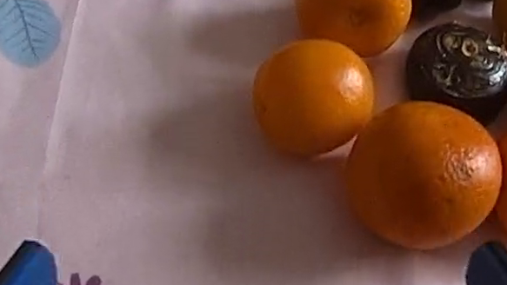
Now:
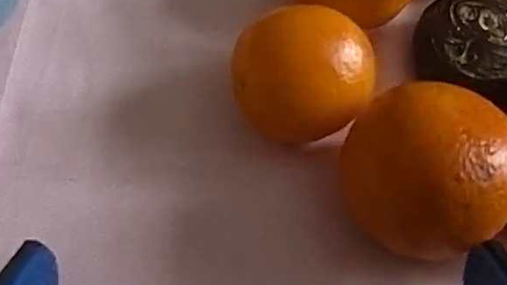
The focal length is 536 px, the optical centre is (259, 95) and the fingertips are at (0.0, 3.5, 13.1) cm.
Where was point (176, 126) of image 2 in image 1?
[206, 145]
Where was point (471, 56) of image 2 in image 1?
[455, 78]
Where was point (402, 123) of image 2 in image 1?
[396, 137]
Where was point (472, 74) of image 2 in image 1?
[456, 93]
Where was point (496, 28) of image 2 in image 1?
[476, 53]
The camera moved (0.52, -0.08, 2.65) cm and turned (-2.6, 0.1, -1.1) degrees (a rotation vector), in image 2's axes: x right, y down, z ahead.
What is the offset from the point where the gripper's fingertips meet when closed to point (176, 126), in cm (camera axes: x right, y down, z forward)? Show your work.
In image 1: (206, 145)
Lens distortion: small
Without the rotation = (206, 145) rotated by (2.6, -0.1, 1.1) degrees = (205, 120)
Shift in x = 205 - 176 = 29 px
Pixels from centre = 205 - 259 = -54 px
Depth = (focal length * move right - pixels from centre * move ahead) / shift = (536 * 0.52 - (-54) * 2.65) / 29 = (278.72 - (-143.1)) / 29 = 421.82 / 29 = 14.5 cm
Right of the camera = (x - centre x) * depth / focal length = (176 - 259) * 14.5 / 536 = -2.2 cm
Down from the camera = (y - centre y) * depth / focal length = (126 - 95) * 14.5 / 536 = 0.8 cm
Offset = (right, down, depth) - fingertips = (-2.2, 0.8, 14.5) - (0.0, 3.5, 13.1) = (-2.2, -2.7, 1.4) cm
Would closing now pinch that exact spot? no
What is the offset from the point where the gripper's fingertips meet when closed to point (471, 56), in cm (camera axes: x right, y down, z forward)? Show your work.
In image 1: (455, 78)
Lens distortion: large, but it mostly cancels out here
Without the rotation = (455, 78) rotated by (2.6, -0.1, 1.1) degrees = (455, 57)
Shift in x = 455 - 471 = -16 px
Pixels from centre = 455 - 259 = 196 px
Depth = (focal length * move right - pixels from centre * move ahead) / shift = (536 * 0.52 - 196 * 2.65) / (-16) = (278.72 - 519.4) / (-16) = -240.68 / (-16) = 15.0 cm
Right of the camera: about 6.3 cm
Down from the camera: about -1.2 cm
Offset = (right, down, depth) - fingertips = (6.3, -1.2, 15.0) - (0.0, 3.5, 13.1) = (6.3, -4.7, 1.9) cm
Would closing now pinch that exact spot? no
